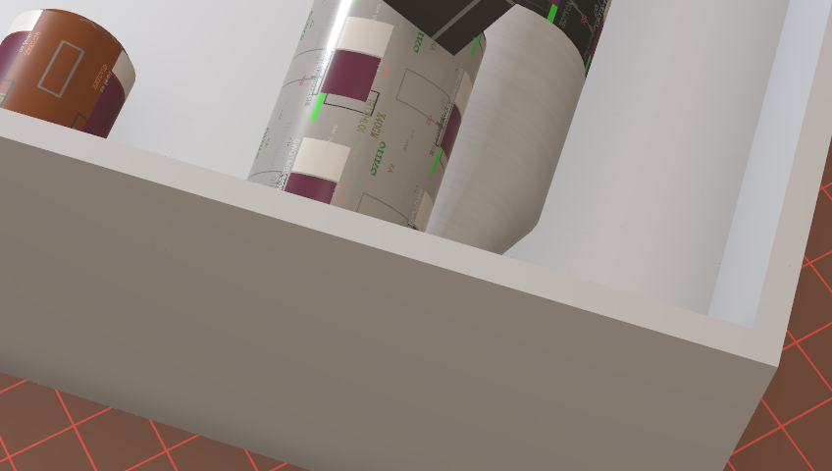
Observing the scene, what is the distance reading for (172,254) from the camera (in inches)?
21.79

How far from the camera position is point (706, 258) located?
2.464ft

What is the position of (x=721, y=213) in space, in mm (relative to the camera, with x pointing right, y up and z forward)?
(148, 11, 763)

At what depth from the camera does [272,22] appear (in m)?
0.813

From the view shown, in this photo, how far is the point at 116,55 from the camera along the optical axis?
0.741 metres

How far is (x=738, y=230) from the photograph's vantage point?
0.697m

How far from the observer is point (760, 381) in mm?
495

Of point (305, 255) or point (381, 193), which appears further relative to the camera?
point (381, 193)

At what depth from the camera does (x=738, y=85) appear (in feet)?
2.627

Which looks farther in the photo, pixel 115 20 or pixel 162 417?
pixel 115 20

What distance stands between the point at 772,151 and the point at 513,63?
129 millimetres

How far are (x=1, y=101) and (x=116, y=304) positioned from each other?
152 mm

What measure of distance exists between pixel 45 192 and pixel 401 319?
0.427 feet

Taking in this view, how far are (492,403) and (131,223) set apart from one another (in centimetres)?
14.5

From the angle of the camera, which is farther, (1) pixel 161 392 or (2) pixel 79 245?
(1) pixel 161 392

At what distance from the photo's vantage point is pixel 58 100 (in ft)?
2.347

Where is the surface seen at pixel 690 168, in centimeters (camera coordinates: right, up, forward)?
(13.5, 3.3, 77.6)
